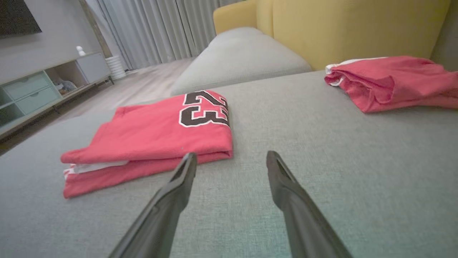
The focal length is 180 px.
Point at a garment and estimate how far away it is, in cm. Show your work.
Location: (154, 136)
Opposite edges: (61, 161), (228, 119)
Apparent span = √((228 − 61)² + (161 − 119)²) = 172 px
Actual span ≈ 20.9 cm
Depth = focal length × actual span / apparent span = 180 × 20.9 / 172 = 21.9 cm
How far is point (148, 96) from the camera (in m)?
1.817
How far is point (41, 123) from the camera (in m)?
1.840
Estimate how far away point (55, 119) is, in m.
1.854
